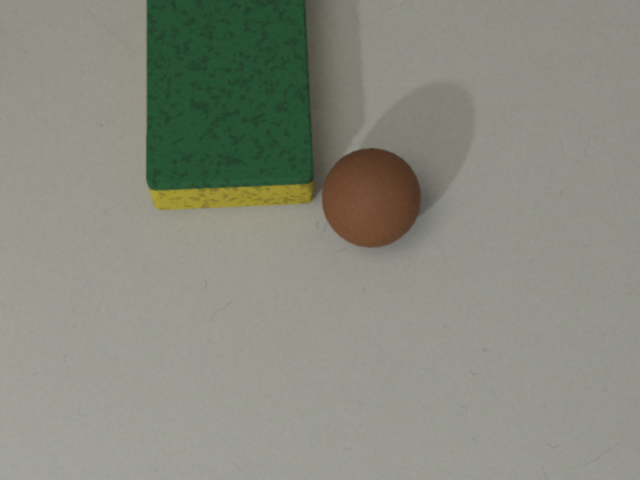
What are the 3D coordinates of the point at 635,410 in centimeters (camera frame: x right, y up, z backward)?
(12.3, -6.7, -49.4)

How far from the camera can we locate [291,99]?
51.2 cm

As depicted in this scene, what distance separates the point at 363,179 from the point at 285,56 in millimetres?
69

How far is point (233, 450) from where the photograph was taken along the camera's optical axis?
1.603 feet

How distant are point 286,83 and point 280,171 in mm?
39

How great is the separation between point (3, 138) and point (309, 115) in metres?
0.133

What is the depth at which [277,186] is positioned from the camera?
0.506m

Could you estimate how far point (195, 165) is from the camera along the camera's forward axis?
50.2 centimetres

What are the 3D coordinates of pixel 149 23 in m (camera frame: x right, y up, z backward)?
(-0.071, 0.090, -0.525)

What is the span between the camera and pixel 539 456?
0.488 m

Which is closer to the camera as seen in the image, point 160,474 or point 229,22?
point 160,474

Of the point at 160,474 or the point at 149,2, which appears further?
the point at 149,2

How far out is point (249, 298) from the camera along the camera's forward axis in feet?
1.675

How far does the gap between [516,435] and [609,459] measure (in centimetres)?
3.7

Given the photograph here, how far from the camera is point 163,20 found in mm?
525

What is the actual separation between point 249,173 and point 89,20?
11.6cm

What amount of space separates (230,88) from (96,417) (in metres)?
0.142

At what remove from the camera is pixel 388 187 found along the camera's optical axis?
1.594 ft

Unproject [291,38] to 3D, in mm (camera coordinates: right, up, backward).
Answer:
(-12, 83, -522)

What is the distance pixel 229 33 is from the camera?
523 millimetres
